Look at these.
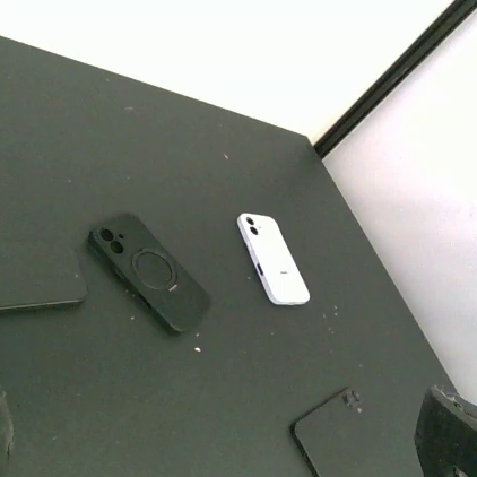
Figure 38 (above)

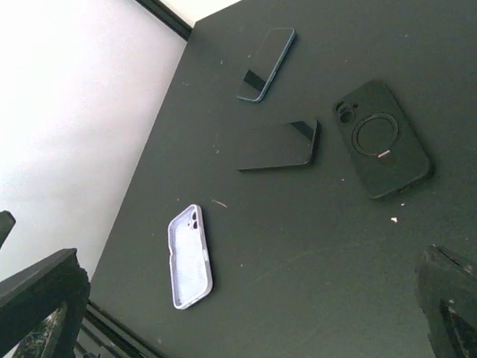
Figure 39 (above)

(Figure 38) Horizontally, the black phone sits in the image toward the left.
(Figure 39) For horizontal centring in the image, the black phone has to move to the left.
